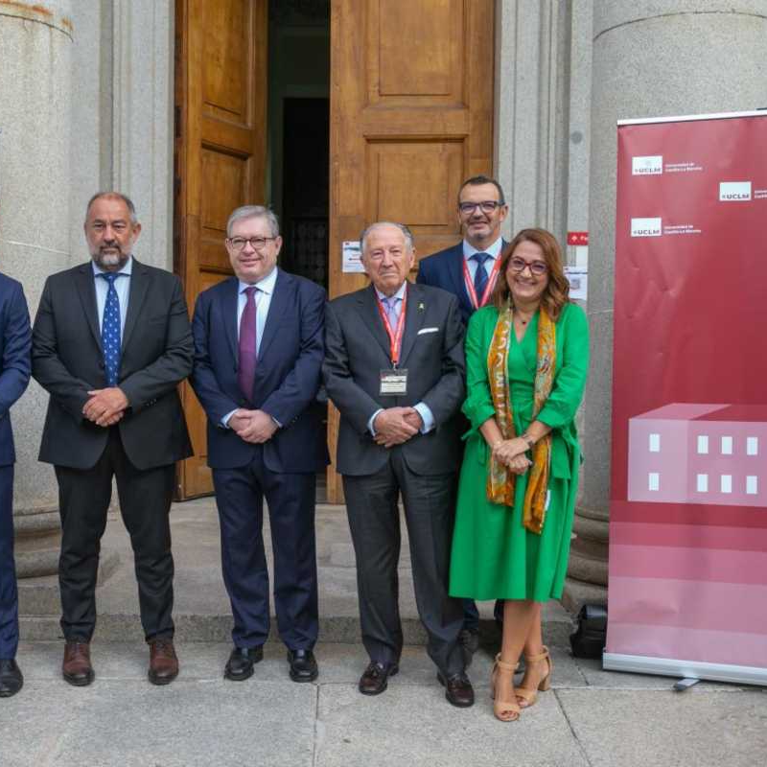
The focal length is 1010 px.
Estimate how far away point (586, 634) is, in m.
4.453
